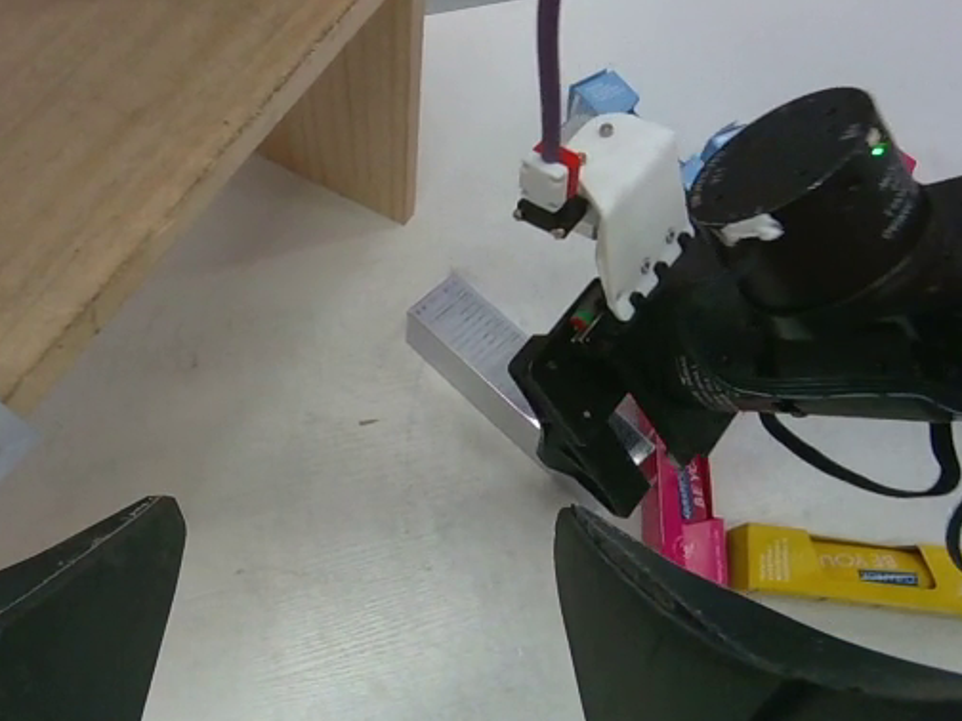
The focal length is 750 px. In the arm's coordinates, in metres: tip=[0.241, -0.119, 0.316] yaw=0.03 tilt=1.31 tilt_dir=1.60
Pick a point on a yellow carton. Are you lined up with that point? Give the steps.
Yellow carton: pixel (773, 559)
Going straight down, the gripper lands at: (380, 684)
Error right in the image ≈ 0.221 m
Error up in the image ≈ 0.065 m
Image right, in the arm's axes = (cos(yaw), sin(yaw)) = (cos(0.03), sin(0.03)) = (1.000, 0.030)
Image up, in the arm's axes = (-sin(yaw), cos(yaw)) = (-0.030, 1.000)
Move = error right * image right + error up * image up = 0.221 * (1.000, 0.030) + 0.065 * (-0.030, 1.000) = (0.219, 0.072) m
New position = tip + move = (0.241, -0.119) + (0.219, 0.072) = (0.460, -0.047) m
Distance to move = sqrt(0.219^2 + 0.072^2) = 0.231 m
Lined up (within 0.02 m)? 0.231 >= 0.02, so no
